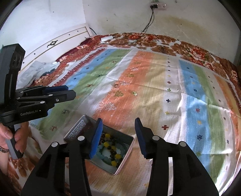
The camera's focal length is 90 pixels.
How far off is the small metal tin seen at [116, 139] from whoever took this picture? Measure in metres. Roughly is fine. 0.22 metres
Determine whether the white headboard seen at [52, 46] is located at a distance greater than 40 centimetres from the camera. yes
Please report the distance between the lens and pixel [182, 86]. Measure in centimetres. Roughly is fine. 35 centimetres
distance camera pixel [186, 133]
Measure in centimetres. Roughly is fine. 22 centimetres
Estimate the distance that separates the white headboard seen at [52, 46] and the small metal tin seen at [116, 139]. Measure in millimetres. 1061 millimetres
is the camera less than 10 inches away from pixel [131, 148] yes
